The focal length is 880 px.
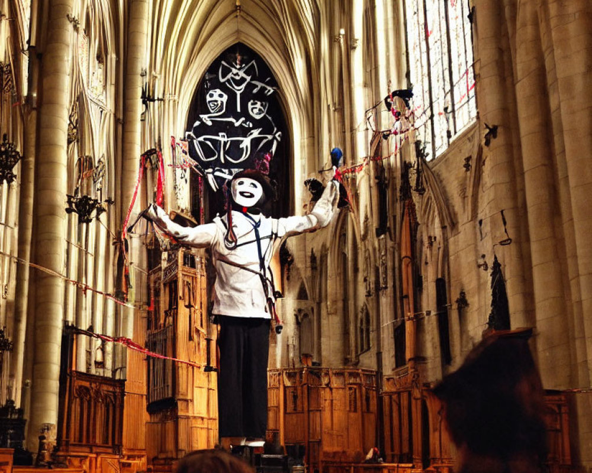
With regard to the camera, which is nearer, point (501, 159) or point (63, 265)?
point (501, 159)

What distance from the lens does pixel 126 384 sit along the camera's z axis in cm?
1902

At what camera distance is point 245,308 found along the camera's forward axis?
7.62 metres

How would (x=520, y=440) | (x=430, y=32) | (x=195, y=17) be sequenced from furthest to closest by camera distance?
(x=195, y=17)
(x=430, y=32)
(x=520, y=440)

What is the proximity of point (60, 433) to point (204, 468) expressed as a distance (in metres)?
12.7

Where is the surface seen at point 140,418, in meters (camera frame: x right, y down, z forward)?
(-3.41, 3.98, 19.34)

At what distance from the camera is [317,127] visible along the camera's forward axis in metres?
29.2

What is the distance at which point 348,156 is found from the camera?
24.0 m

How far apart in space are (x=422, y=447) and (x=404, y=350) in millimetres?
3466

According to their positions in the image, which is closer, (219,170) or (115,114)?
(115,114)

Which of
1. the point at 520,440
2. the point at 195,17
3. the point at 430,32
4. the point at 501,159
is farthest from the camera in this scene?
the point at 195,17

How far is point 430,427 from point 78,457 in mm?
5685

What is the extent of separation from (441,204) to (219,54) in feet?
64.4

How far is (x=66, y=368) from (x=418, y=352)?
22.9ft

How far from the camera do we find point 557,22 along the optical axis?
10.4 metres

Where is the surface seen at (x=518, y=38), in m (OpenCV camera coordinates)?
(2.90, -2.59, 11.55)

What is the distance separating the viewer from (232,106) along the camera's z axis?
111ft

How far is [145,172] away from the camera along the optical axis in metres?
22.8

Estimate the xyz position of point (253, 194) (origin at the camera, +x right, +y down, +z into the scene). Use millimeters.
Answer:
(-388, -388, 8102)

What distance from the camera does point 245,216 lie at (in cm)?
805

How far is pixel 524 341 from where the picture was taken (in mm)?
1926

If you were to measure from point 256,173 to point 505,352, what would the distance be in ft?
21.3

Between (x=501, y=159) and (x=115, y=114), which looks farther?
(x=115, y=114)
